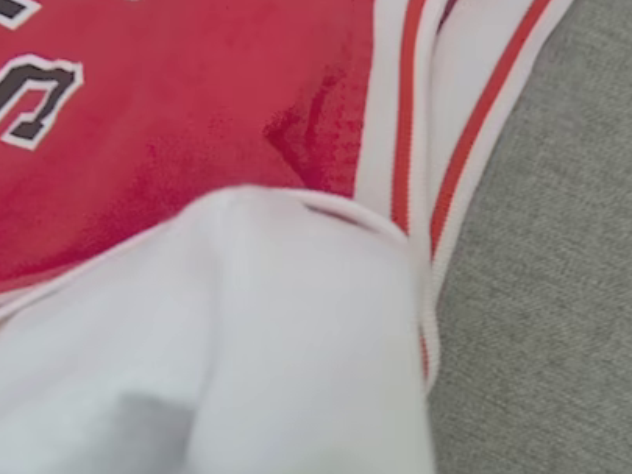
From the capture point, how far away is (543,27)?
0.582 feet

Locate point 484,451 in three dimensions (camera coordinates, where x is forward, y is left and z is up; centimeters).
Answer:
(16.0, -3.5, -4.5)

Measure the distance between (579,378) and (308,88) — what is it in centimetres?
8.2

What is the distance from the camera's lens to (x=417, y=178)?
0.156 meters

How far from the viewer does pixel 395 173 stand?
15.3 centimetres

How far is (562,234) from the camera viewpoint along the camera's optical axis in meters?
0.167

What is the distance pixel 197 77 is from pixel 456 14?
0.195 ft

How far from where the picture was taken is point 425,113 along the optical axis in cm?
16.4

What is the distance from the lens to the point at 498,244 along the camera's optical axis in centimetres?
16.8

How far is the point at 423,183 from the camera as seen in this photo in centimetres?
15.8

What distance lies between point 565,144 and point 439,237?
0.035 m

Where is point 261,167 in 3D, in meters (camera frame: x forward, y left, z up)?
(0.151, 0.011, 0.013)

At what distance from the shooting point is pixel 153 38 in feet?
0.552

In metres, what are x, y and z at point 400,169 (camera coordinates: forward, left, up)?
(0.154, -0.016, 0.013)

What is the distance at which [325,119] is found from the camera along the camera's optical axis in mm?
156

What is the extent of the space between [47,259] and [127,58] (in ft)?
0.159

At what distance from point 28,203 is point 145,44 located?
44 millimetres
